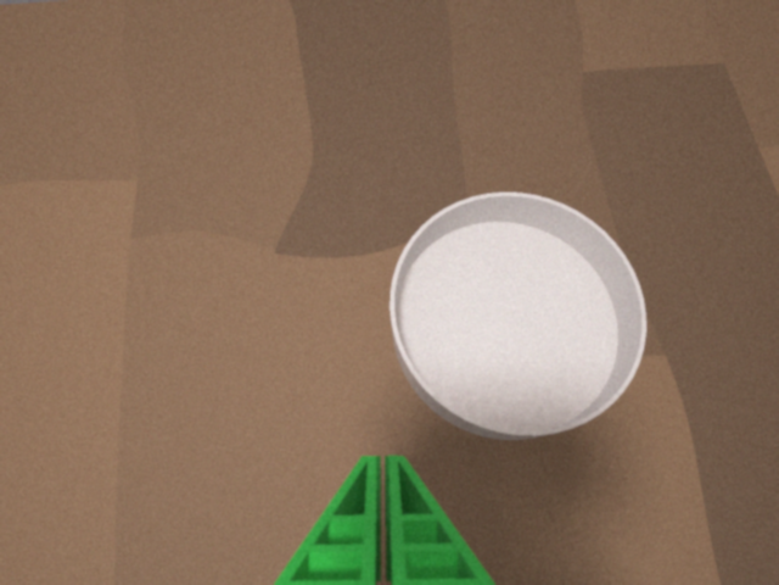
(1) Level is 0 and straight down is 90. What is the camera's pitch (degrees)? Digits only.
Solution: 69
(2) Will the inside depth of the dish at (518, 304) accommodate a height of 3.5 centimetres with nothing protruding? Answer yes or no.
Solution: no
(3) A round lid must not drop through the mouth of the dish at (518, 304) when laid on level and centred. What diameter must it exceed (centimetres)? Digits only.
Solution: 7.3
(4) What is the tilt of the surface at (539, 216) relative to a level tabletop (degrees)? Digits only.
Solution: 87
